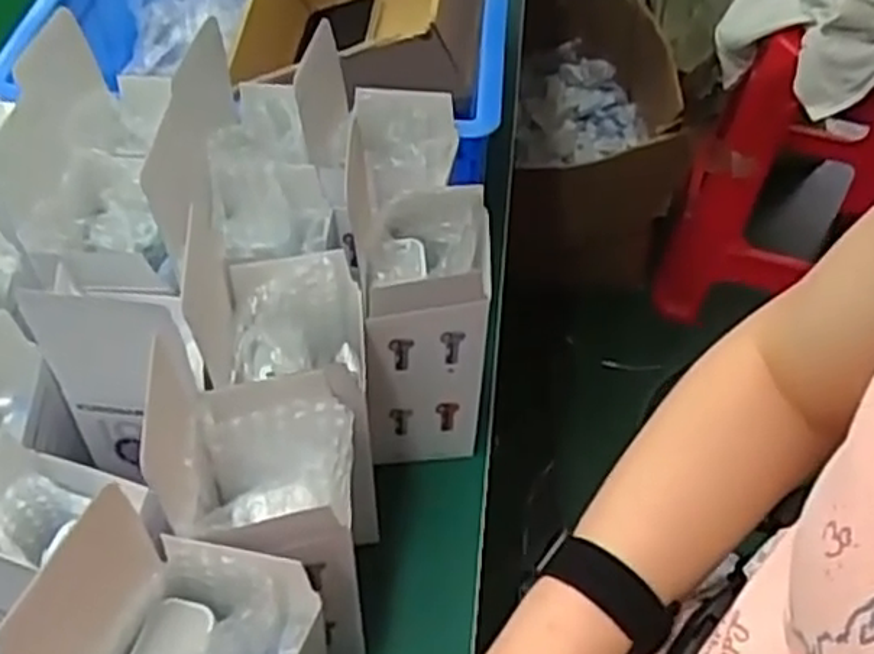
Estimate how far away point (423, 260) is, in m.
0.549
